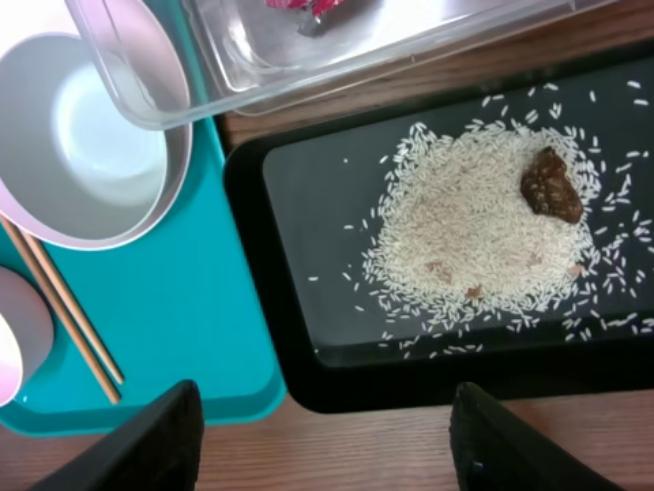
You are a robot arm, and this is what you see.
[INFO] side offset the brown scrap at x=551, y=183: Right 12.8 centimeters.
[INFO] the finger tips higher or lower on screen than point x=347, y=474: Higher.
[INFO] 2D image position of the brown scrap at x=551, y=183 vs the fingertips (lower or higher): Higher.
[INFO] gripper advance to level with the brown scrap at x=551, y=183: 17.3 centimeters.
